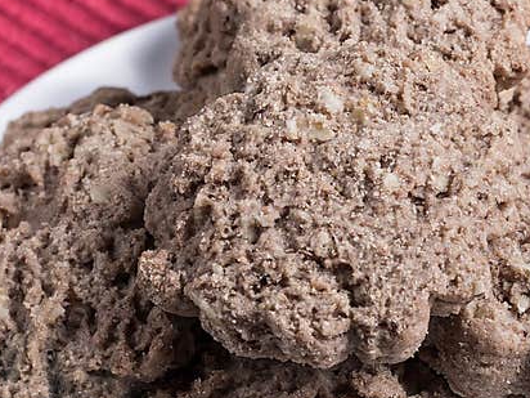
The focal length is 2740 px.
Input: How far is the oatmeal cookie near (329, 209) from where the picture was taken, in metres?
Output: 0.411m
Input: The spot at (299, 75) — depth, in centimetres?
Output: 42.8cm
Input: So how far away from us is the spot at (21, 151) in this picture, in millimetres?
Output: 455mm
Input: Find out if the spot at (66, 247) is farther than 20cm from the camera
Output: Yep
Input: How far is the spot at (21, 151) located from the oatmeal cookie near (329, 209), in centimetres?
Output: 7.0cm
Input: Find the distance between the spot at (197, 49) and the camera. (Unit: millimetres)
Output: 469mm
